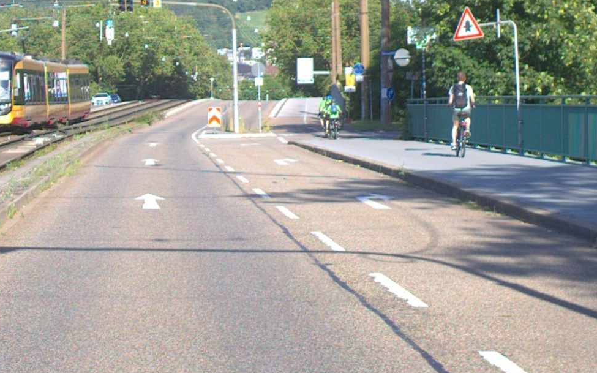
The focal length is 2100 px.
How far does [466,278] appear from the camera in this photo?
18740 mm

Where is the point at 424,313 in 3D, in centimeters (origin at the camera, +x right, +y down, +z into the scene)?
(91, 92, 1540)

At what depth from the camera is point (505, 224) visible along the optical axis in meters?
26.9

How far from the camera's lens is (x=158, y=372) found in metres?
11.8

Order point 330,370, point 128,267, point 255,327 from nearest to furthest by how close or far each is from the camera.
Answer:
point 330,370 → point 255,327 → point 128,267

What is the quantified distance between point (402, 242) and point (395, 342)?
9779 millimetres

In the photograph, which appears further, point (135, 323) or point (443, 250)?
point (443, 250)

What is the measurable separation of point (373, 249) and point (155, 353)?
954 cm

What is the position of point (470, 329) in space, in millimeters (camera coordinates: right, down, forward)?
(1172, 968, 14473)

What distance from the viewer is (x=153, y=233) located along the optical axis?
24361mm

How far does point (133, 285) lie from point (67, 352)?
188 inches

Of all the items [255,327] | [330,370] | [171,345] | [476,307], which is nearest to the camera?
[330,370]

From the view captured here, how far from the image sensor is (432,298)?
54.5 ft

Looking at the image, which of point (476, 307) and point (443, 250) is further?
point (443, 250)

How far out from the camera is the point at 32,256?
20299mm

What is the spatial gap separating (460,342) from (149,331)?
205cm

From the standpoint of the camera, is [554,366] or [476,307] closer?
[554,366]

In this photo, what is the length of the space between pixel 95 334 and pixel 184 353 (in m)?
1.09

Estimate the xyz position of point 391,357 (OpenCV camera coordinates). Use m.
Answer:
(0.56, 1.02, 12.70)

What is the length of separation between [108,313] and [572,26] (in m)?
45.1

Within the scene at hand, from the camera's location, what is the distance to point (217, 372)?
11.9 m

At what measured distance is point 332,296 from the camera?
16.6 metres

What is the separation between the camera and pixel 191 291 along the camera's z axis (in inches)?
665
